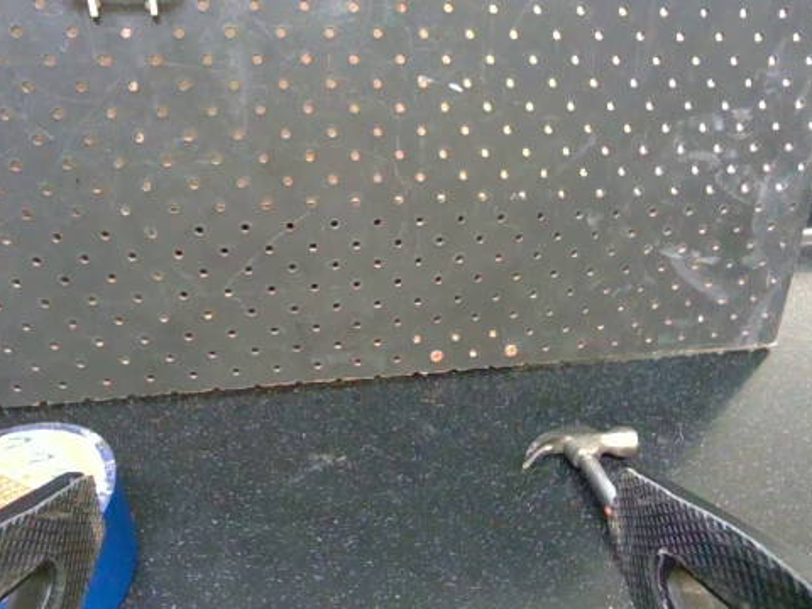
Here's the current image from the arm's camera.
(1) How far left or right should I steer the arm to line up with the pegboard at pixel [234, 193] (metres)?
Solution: 0.073 metres to the left.
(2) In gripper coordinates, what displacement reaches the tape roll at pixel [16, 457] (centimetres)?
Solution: 15.5 centimetres to the left, 10.1 centimetres down, 10.9 centimetres forward.
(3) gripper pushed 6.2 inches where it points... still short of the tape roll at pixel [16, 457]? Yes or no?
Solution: No.
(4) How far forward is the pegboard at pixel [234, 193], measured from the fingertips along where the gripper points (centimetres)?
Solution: 22.7 centimetres.
